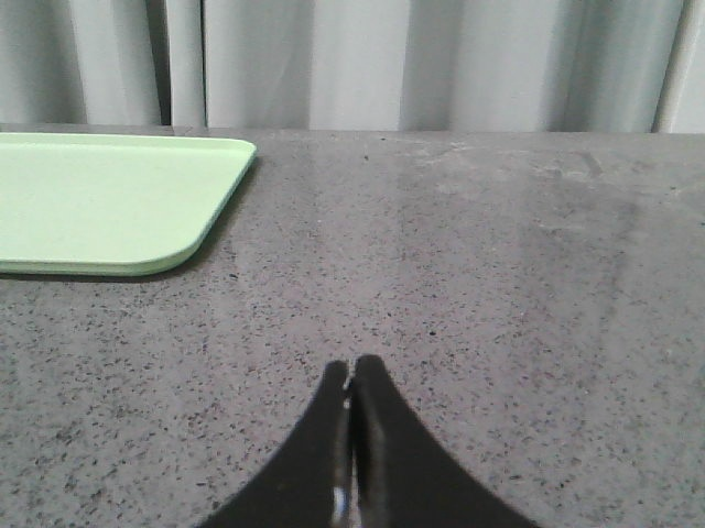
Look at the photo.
Between the bare bench @ (495, 286) and the surface at (235, 350), which is at greater depth?
A: the bare bench @ (495, 286)
B: the surface at (235, 350)
A
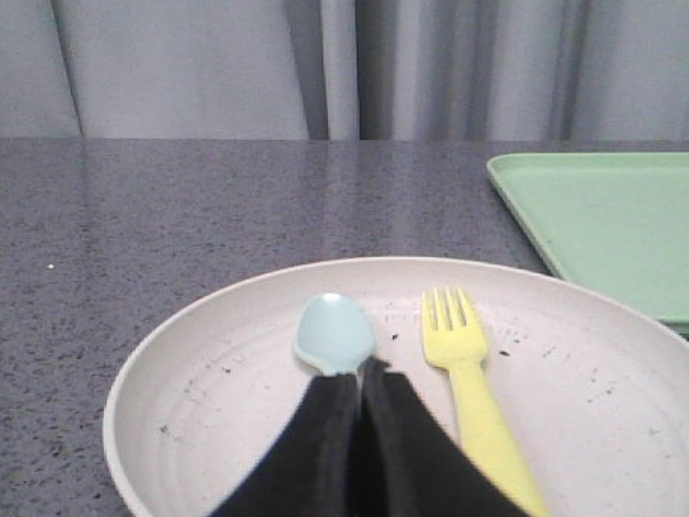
Between the plate @ (658, 433) and the pale blue spoon @ (333, 334), which is at greater depth?
A: the pale blue spoon
B: the plate
A
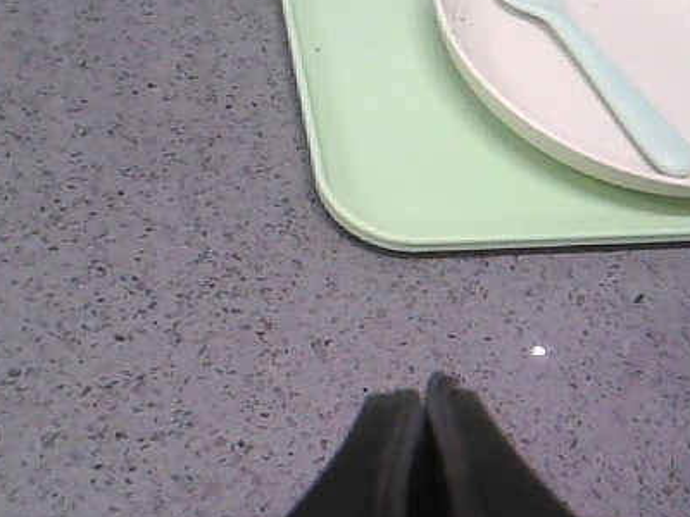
Between the surface at (630, 302) and the pale blue spoon @ (590, 57), which is at greater depth?
A: the surface at (630, 302)
B: the pale blue spoon @ (590, 57)
B
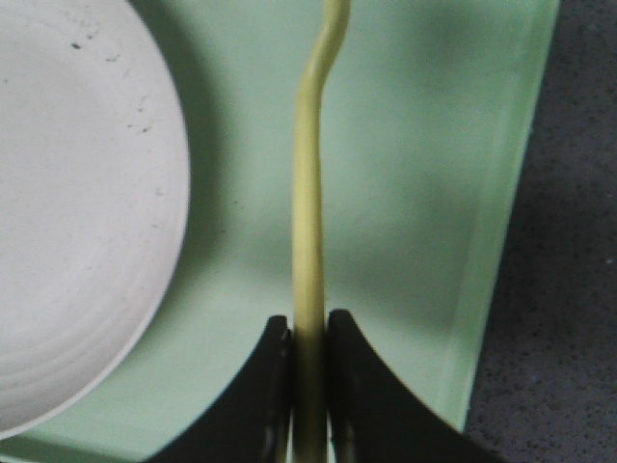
Between the fork @ (308, 213) and the surface at (388, 28), which is at greater depth?
A: the fork @ (308, 213)
B: the surface at (388, 28)
B
